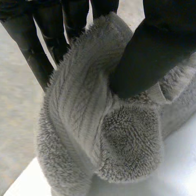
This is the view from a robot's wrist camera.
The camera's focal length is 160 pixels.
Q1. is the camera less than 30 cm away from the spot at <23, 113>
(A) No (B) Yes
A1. A

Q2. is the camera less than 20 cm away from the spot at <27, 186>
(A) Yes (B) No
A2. B

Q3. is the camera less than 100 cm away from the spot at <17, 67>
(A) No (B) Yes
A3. B

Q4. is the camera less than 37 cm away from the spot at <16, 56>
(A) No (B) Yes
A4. A

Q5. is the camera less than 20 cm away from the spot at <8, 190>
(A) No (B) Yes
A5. A

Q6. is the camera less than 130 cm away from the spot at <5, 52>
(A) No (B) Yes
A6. B

